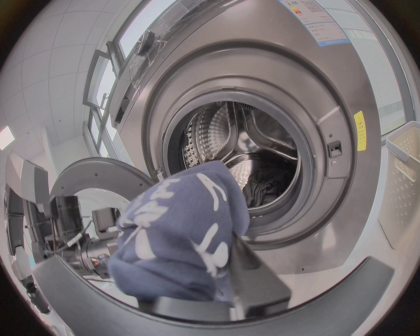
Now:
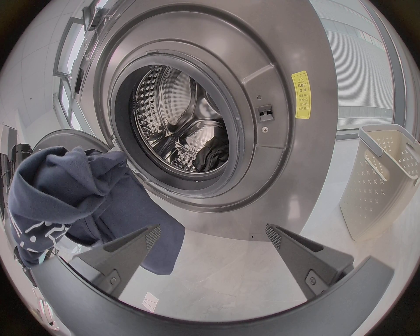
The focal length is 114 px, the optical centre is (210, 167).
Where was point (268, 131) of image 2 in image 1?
[337, 164]
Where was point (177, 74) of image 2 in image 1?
[215, 112]
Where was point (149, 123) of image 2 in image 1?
[189, 156]
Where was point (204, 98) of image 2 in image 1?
[244, 133]
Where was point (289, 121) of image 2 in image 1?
[352, 153]
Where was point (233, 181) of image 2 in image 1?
[299, 215]
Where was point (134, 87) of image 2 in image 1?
[188, 122]
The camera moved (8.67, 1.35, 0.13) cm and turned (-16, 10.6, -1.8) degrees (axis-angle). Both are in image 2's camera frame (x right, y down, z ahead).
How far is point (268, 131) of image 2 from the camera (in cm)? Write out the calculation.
Match in image 1: (337, 164)
Lens distortion: too large to triangulate
Estimated depth ≈ 13.7 cm
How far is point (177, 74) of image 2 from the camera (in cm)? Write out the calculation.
Match in image 1: (215, 112)
Lens distortion: too large to triangulate
Estimated depth ≈ 37.9 cm
